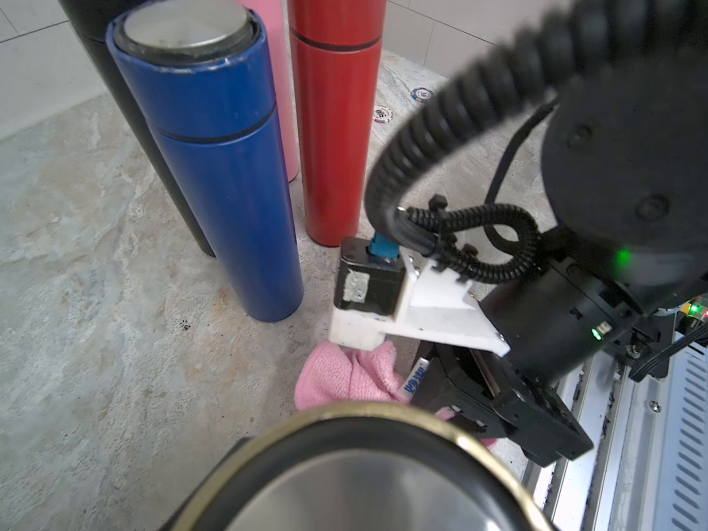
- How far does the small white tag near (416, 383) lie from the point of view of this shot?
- ~186 mm.
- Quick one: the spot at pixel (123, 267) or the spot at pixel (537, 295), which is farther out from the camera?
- The spot at pixel (123, 267).
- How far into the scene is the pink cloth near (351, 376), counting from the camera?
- ~204 mm.
